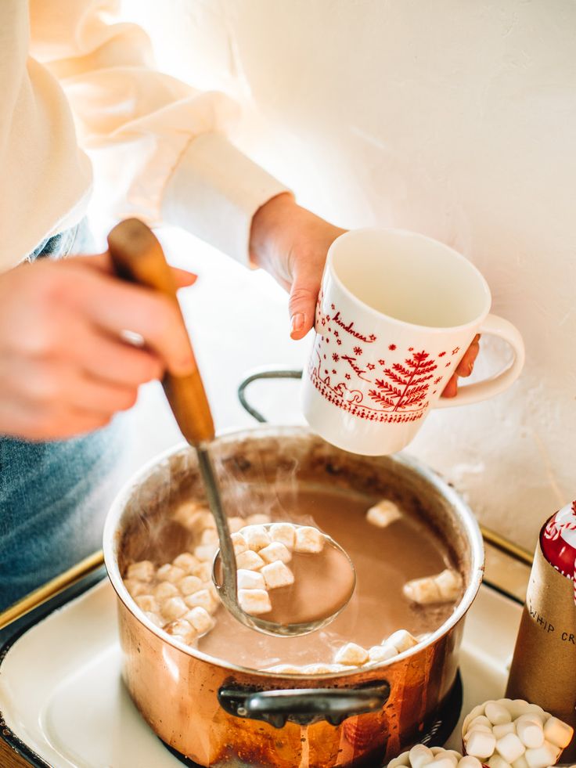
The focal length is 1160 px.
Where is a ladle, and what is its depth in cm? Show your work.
Pixel: (199, 434)
Endpoints: (117, 225), (308, 632)
Apparent span = sqrt((308 - 117)**2 + (632 - 225)**2) = 450 px
Physical span ~ 21.4 cm
Depth = focal length * physical span / apparent span = 1160 * 21.4 / 450 = 55.2 cm
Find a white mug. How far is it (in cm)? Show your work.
Pixel: (394, 338)
Endpoints: (344, 449), (440, 243)
Apparent span = sqrt((440 - 344)**2 + (449 - 243)**2) = 227 px
Physical span ~ 13.0 cm
Depth = focal length * physical span / apparent span = 1160 * 13.0 / 227 = 66.4 cm
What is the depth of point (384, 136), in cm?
77.0
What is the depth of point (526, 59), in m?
0.676
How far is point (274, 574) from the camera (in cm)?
69.3
